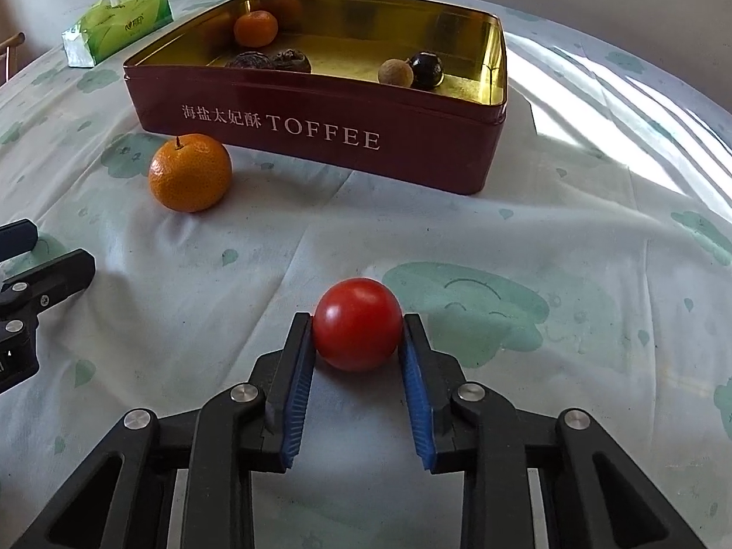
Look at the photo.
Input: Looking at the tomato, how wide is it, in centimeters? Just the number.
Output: 2.7
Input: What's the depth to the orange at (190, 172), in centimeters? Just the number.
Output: 14.8
